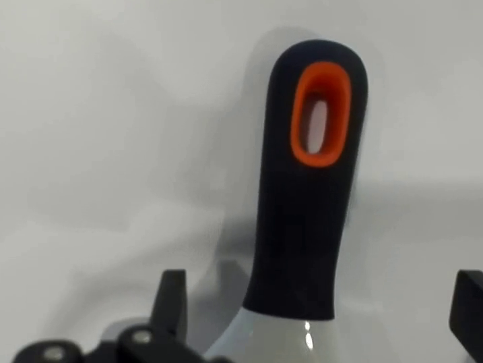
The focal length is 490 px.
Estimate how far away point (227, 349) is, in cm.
21.4
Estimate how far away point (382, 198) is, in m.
0.214
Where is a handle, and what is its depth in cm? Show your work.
Position in the image: (318, 73)
Endpoints: (284, 317), (325, 40)
Apparent size = sqrt((325 - 284)^2 + (317 - 40)^2) = 280 px
Actual size ≈ 10.5 cm
Depth = focal length * actual size / apparent size = 490 * 10.5 / 280 = 18.4 cm
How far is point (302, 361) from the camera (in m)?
0.218
